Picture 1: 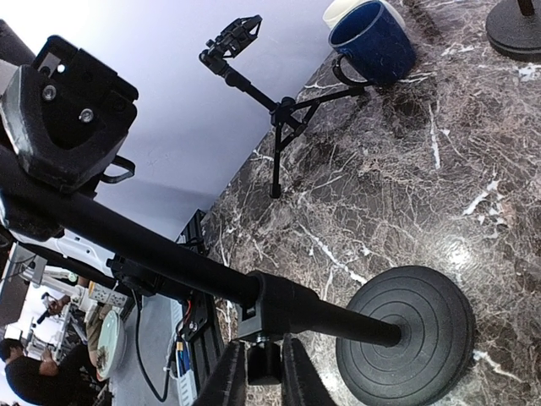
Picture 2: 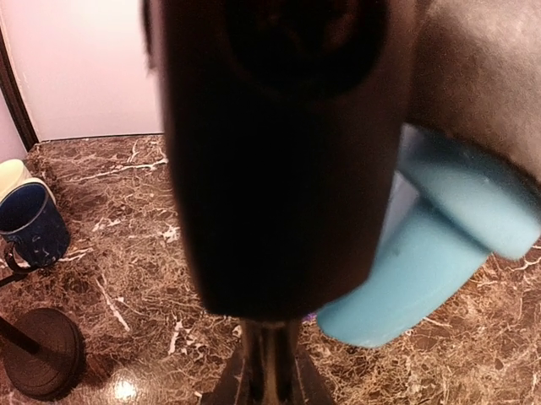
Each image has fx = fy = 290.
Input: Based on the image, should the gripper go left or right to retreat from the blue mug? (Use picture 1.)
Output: Left
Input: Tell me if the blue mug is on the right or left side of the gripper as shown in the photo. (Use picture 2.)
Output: Left
